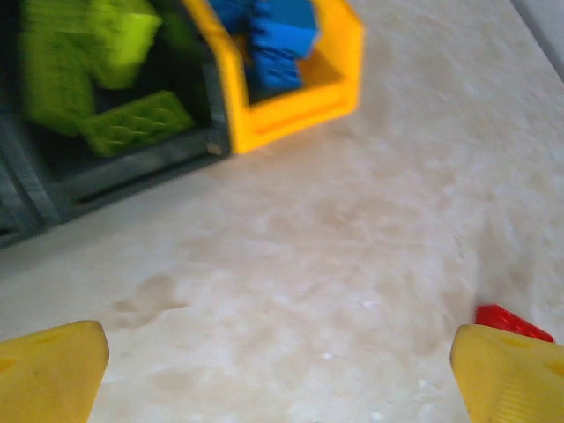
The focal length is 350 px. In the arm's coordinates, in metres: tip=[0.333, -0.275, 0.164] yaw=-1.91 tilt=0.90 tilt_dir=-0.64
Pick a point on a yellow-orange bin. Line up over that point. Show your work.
Yellow-orange bin: at (328, 96)
Going straight down, the gripper lands at: (198, 348)
Offset right in the picture ≈ 0.076 m
Offset up in the picture ≈ 0.186 m
Picture right, in the arm's axes = (cos(yaw), sin(yaw)) = (cos(-1.91), sin(-1.91)) = (-0.333, -0.943)
Picture up, in the arm's axes = (-sin(yaw), cos(yaw)) = (0.943, -0.333)
Move = offset right · picture right + offset up · picture up = 0.076 · (-0.333, -0.943) + 0.186 · (0.943, -0.333) = (0.150, -0.134) m
Goal = tip + move = (0.333, -0.275) + (0.150, -0.134) = (0.483, -0.409) m
Length of the move = √(0.150² + (-0.134)²) = 0.201 m
Lined up already (within 0.02 m)? 0.201 ≥ 0.02, so no
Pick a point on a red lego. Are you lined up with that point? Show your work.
Red lego: at (494, 316)
Going straight down, the gripper lands at: (198, 348)
Offset right in the picture ≈ 0.240 m
Offset up in the picture ≈ 0.027 m
Picture right, in the arm's axes = (cos(yaw), sin(yaw)) = (cos(-1.91), sin(-1.91)) = (-0.333, -0.943)
Picture up, in the arm's axes = (-sin(yaw), cos(yaw)) = (0.943, -0.333)
Move = offset right · picture right + offset up · picture up = 0.240 · (-0.333, -0.943) + 0.027 · (0.943, -0.333) = (-0.054, -0.235) m
Goal = tip + move = (0.333, -0.275) + (-0.054, -0.235) = (0.279, -0.510) m
Length of the move = √((-0.054)² + (-0.235)²) = 0.241 m
Lined up (within 0.02 m)? 0.241 ≥ 0.02, so no
